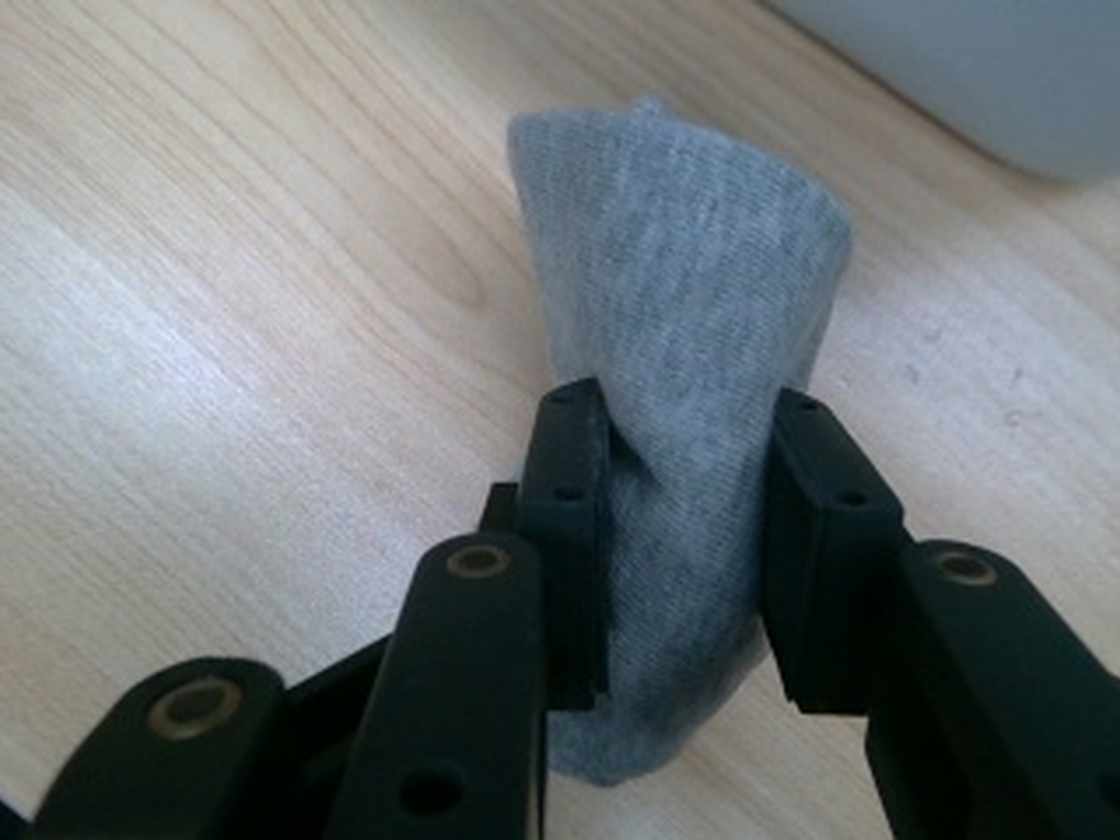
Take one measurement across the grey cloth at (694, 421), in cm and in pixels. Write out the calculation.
True size ≈ 7.0 cm
Edges: (674, 118), (714, 708)
Apparent size = √((714 − 674)² + (708 − 118)²) = 591 px
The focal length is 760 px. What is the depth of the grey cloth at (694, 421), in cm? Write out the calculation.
Depth = focal length × true size ÷ apparent size = 760 × 7.0 ÷ 591 = 9.0 cm
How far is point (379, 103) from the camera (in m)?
0.15
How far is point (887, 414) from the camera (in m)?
0.15
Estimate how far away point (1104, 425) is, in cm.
15.5
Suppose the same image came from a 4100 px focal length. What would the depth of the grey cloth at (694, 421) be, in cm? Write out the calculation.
Depth = focal length × true size ÷ apparent size = 4100 × 7.0 ÷ 591 = 48.6 cm
